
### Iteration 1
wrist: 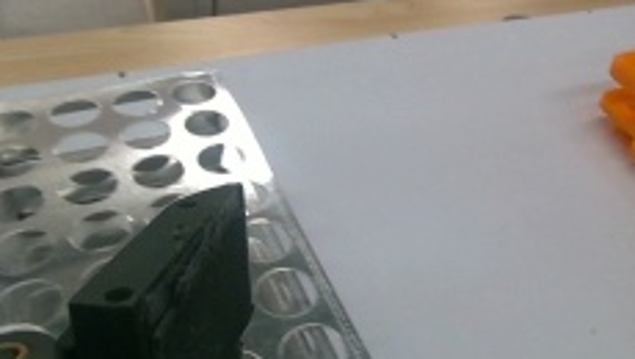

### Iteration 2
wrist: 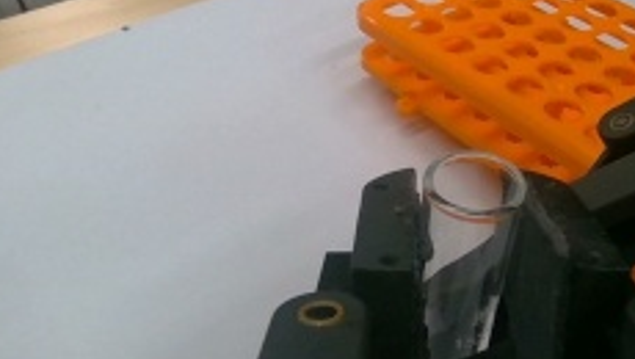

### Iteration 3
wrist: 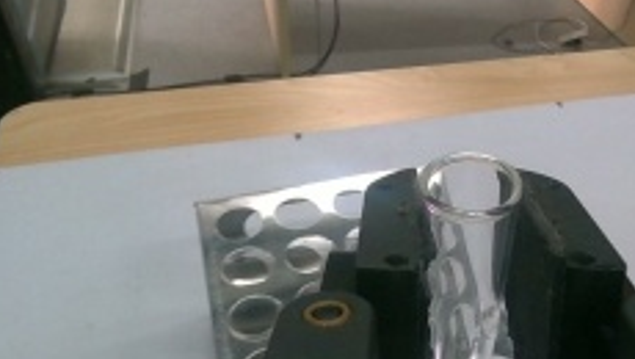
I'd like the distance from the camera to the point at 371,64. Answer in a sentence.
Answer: That's 170.2 centimeters.
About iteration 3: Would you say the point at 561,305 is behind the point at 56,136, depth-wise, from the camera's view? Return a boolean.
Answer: false
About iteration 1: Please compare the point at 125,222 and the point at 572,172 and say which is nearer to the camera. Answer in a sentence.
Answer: The point at 125,222 is nearer.
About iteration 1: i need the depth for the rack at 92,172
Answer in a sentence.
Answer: It's 22.9 centimeters away.
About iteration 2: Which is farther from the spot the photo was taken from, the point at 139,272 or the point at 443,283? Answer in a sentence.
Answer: The farther one is the point at 139,272.
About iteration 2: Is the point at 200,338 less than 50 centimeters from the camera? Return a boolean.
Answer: true
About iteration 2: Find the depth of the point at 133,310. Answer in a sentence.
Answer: I'd say 25.4 centimeters.
